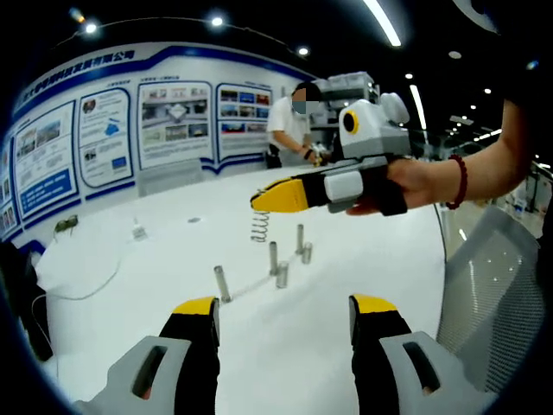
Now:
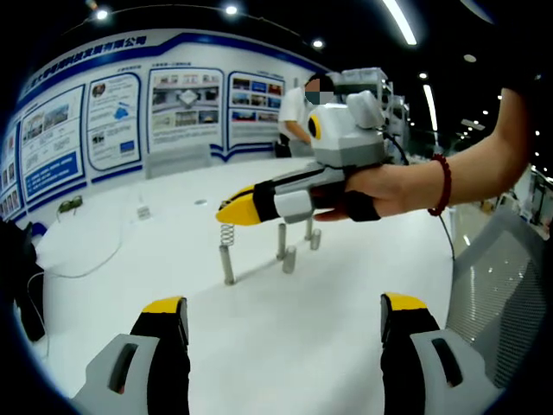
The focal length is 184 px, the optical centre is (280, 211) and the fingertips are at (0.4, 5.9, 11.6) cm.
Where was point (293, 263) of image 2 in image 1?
[286, 277]
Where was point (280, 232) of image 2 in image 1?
[271, 250]
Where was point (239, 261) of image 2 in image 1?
[233, 280]
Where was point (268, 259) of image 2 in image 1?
[261, 276]
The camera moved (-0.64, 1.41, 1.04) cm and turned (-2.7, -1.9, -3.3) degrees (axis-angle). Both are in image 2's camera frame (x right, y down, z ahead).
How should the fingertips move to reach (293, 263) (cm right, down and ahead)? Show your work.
Match in image 1: (286, 277)
Lens distortion: small
Corrected for the turn = (286, 277) rotated by (2.7, 1.9, 3.3) degrees = (288, 268)
Disparity in x = 288 - 293 = -5 px, too small to triangulate
Estimated depth ≈ 26.2 cm
Right of the camera ≈ 1.9 cm
Down from the camera ≈ 7.6 cm
From the fingertips = (right, down, depth) - fingertips = (1.9, 7.6, 26.2) - (0.4, 5.9, 11.6) = (1.5, 1.7, 14.6) cm
Would the fingertips close on that exact spot? no
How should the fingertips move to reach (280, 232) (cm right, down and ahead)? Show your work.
Match in image 1: (271, 250)
Lens distortion: small
Corrected for the turn = (271, 250) rotated by (2.7, 1.9, 3.3) degrees = (275, 241)
Disparity in y = 241 - 232 = 9 px, too small to triangulate
Estimated depth ≈ 26.0 cm
Right of the camera = (x - centre x) * depth / focal length = (280 - 280) * 26.0 / 184 = 0.0 cm
Down from the camera = (y - centre y) * depth / focal length = (232 - 211) * 26.0 / 184 = 3.0 cm
From the fingertips = (right, down, depth) - fingertips = (0.0, 3.0, 26.0) - (0.4, 5.9, 11.6) = (-0.4, -2.9, 14.4) cm
Would the fingertips close on that exact spot? no
